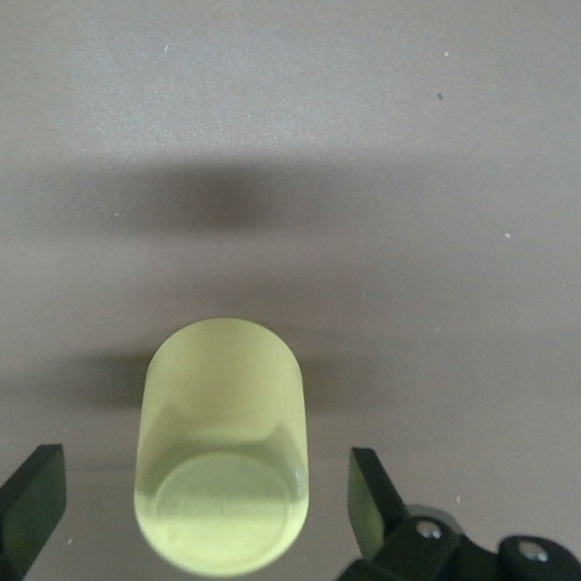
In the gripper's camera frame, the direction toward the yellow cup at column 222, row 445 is up.
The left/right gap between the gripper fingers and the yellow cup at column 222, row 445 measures 4 mm right.
